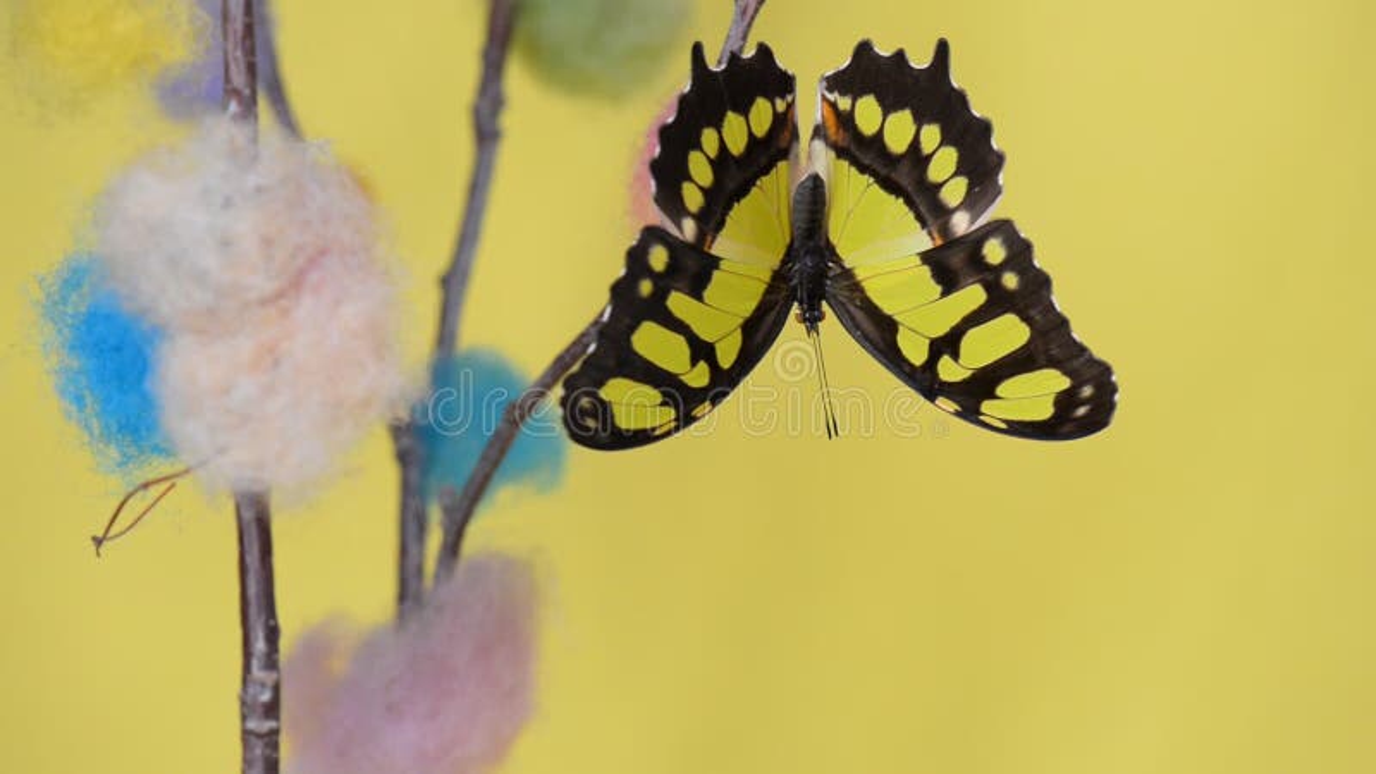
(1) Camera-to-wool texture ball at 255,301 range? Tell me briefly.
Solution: About 284 millimetres.
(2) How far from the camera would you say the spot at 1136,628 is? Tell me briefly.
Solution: 353 millimetres from the camera.
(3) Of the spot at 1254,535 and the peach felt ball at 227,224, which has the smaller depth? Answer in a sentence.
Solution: Pretty sure it's the peach felt ball at 227,224.
